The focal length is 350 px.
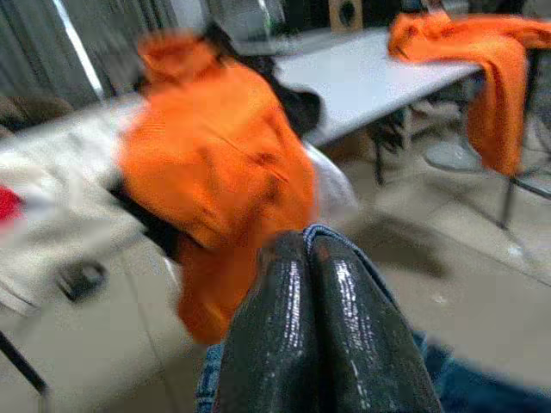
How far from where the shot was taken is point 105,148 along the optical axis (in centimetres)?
45.1

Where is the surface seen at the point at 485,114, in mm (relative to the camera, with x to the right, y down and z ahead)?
(439, -194, 739)

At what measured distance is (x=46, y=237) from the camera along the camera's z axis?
32.9cm

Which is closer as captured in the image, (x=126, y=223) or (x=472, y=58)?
(x=126, y=223)

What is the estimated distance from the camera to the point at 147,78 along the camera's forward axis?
485 mm

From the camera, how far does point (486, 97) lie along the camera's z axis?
71.3cm

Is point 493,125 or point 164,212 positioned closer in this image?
point 164,212

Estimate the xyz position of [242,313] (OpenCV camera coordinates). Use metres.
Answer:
(-0.007, 0.021, 0.067)

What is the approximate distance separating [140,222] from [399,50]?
750mm

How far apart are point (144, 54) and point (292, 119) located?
0.721 ft

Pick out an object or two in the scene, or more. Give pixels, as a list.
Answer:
- blue cloth [475,384]

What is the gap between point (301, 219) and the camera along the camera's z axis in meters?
0.42

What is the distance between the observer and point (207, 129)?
372 millimetres

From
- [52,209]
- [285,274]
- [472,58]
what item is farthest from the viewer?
[472,58]

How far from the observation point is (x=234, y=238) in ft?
1.25

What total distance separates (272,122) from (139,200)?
178mm

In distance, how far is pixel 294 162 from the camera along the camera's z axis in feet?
1.34

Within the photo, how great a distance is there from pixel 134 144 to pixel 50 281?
149mm
